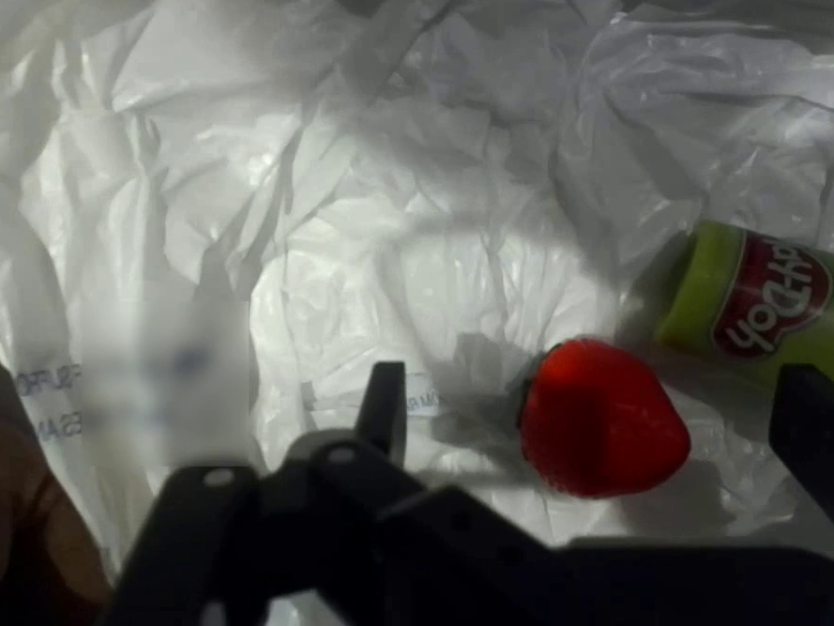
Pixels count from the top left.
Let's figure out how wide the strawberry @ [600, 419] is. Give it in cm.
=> 4.4 centimetres.
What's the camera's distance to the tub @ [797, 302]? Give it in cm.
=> 17.1 centimetres.
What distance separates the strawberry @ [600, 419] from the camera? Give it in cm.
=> 18.3 centimetres.
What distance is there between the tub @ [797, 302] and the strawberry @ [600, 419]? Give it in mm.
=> 57 millimetres.
